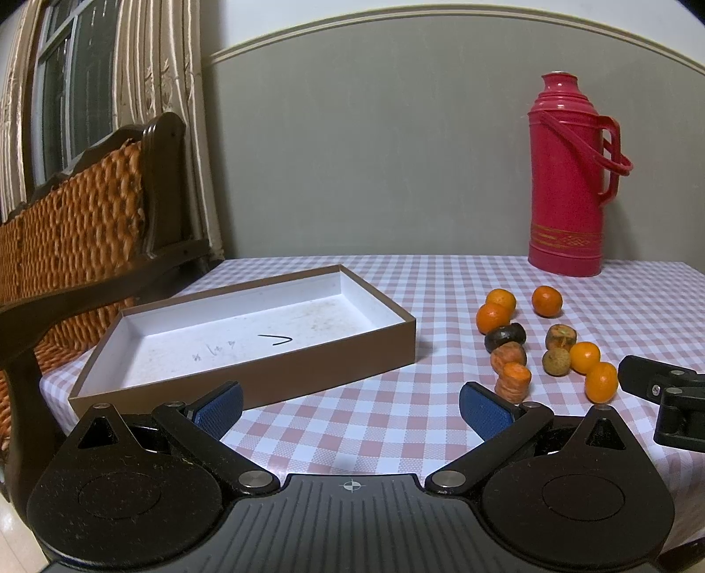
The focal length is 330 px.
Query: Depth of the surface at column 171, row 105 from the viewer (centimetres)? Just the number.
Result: 63.4
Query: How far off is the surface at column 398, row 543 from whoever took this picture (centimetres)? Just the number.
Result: 4.4
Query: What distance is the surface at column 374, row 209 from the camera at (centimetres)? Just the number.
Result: 68.5
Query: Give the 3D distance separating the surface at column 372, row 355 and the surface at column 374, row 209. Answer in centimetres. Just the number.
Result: 47.1
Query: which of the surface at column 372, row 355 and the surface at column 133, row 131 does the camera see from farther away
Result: surface at column 133, row 131
